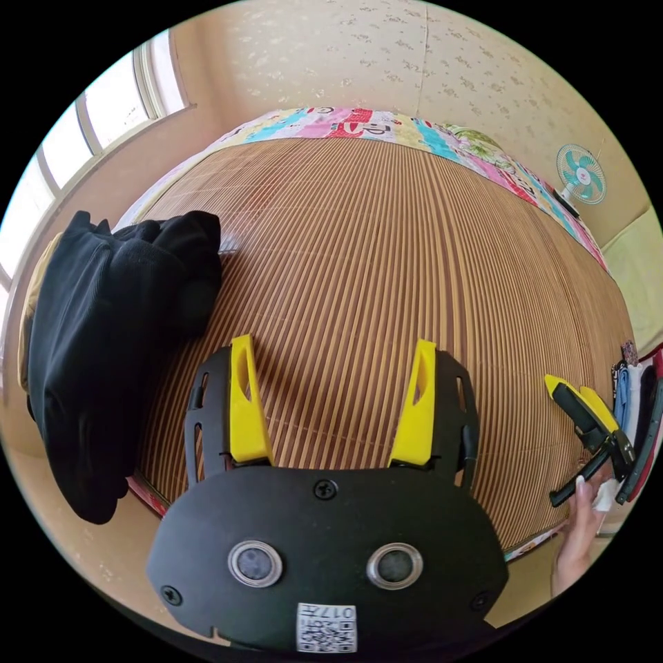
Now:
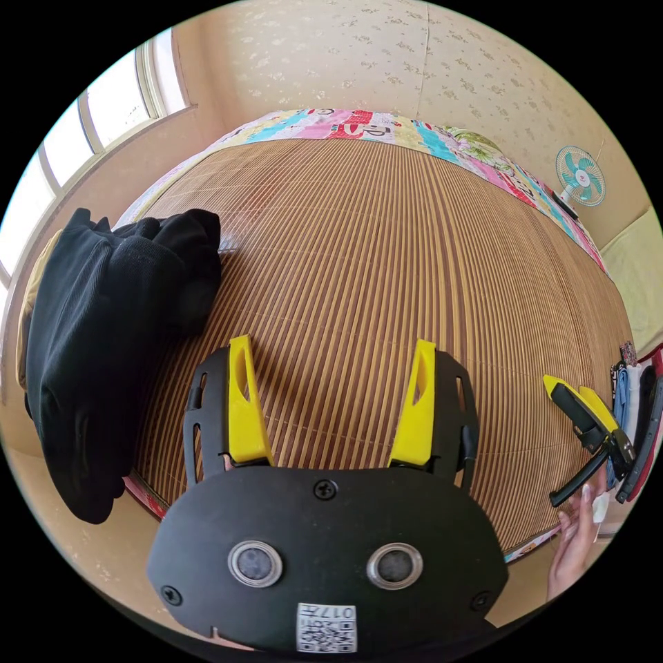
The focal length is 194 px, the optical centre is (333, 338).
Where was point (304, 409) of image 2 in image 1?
moved
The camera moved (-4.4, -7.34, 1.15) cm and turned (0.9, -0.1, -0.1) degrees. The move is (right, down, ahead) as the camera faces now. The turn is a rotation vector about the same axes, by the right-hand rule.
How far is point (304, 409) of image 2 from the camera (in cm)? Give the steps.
In image 1: it moved, so can't triangulate
Depth by eye: about 11.3 cm
